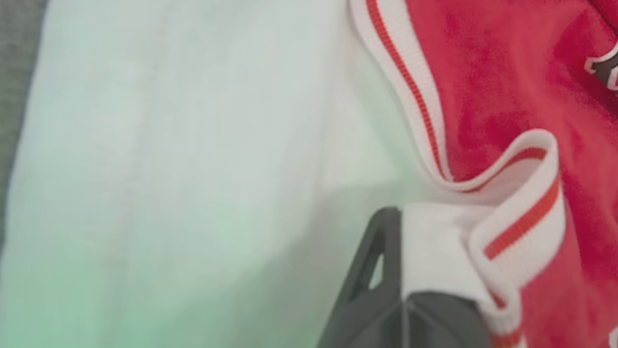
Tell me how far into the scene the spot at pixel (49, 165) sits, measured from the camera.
0.097 metres
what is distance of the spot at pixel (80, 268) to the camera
0.095 metres
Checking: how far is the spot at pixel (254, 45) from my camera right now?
0.110 metres
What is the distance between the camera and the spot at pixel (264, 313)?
0.102 metres
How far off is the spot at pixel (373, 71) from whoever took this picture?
0.118 metres
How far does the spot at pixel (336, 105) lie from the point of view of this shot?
0.114 metres
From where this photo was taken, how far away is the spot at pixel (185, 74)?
0.104 metres
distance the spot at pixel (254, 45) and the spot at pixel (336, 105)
0.021 metres
